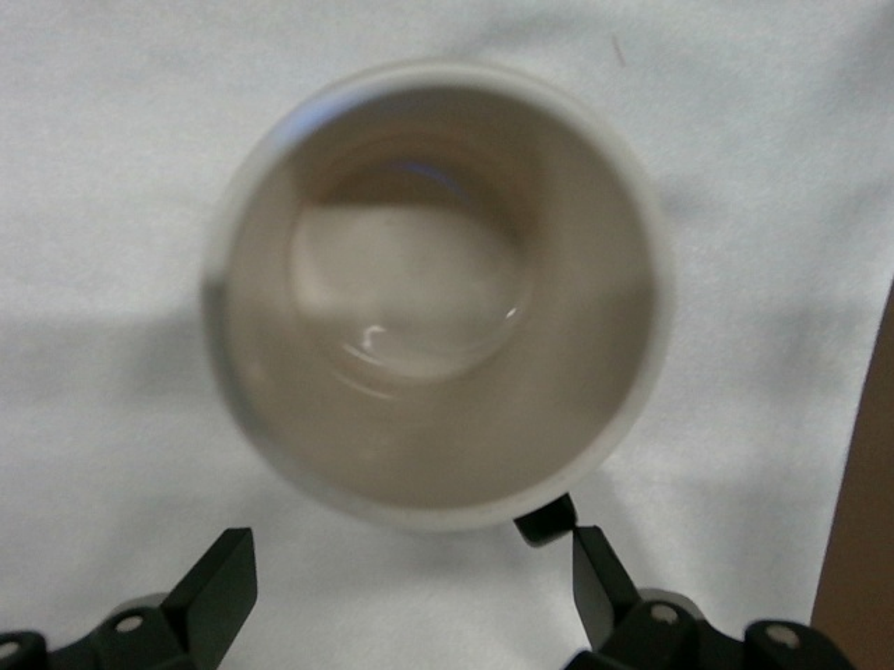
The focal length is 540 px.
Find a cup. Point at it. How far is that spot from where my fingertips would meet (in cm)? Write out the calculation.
Where the fingertips would meet: at (414, 533), depth ~ 16.4 cm
Cup: at (436, 285), depth ~ 19.3 cm
Forward = object depth - fingertip depth = 19.3 - 16.4 = 2.9 cm
Right of the fingertips ~ 0.6 cm
Down from the fingertips ~ -7.8 cm
Total distance = sqrt(forward**2 + right**2 + down**2) = sqrt(2.9**2 + 0.6**2 + (-7.8)**2) = 8.3 cm
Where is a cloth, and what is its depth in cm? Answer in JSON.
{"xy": [752, 108], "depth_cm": 19.0}
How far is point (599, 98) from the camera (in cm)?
19.0
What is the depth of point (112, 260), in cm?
19.1
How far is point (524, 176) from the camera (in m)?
0.19
